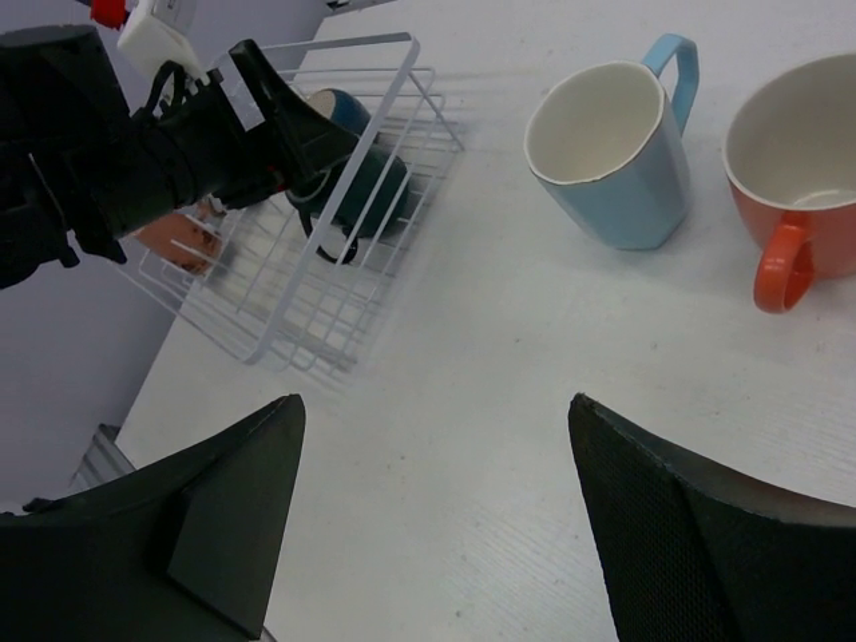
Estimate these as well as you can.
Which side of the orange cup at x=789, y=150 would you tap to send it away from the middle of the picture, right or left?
left
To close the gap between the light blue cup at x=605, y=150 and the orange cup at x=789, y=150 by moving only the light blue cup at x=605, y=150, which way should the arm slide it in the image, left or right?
right
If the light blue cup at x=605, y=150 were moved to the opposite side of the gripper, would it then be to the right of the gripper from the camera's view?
no
